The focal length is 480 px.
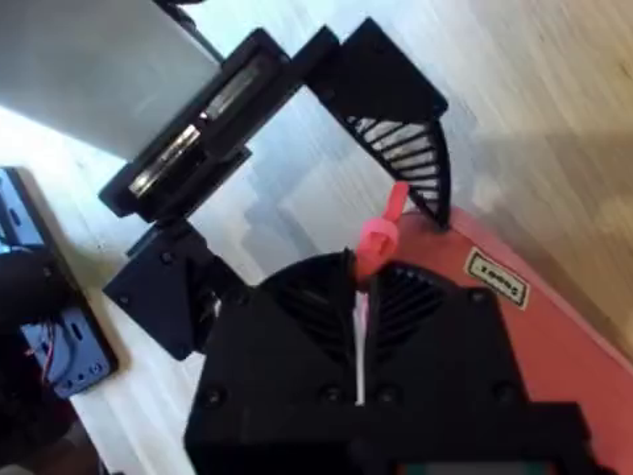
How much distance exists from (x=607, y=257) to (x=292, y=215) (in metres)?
0.21

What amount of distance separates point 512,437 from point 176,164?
164 mm

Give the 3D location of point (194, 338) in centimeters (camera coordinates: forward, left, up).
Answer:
(23.9, 5.8, -4.9)

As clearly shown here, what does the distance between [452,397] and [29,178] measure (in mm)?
435

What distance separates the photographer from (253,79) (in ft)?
0.62

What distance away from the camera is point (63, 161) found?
0.42m

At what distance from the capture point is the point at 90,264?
42.6 centimetres

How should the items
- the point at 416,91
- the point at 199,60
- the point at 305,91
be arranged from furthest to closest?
the point at 305,91, the point at 416,91, the point at 199,60

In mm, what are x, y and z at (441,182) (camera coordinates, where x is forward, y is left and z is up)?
(224, -59, 26)

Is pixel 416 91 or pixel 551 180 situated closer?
pixel 416 91

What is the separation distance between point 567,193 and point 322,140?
16.4cm

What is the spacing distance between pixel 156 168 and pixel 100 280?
0.838 ft

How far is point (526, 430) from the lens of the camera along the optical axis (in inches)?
3.76

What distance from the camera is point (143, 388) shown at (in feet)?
1.40

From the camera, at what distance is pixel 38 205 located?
0.43m

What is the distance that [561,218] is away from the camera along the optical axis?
29.0 centimetres

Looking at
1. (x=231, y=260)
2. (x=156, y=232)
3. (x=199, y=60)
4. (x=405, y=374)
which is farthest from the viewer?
(x=231, y=260)

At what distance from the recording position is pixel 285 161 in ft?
1.14

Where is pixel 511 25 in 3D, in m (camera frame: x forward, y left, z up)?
(0.284, -0.119, 0.129)

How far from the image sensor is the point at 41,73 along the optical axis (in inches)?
6.13

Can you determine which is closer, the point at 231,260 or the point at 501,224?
the point at 501,224

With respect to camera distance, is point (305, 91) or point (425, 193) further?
point (305, 91)

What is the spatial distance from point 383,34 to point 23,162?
0.37 meters
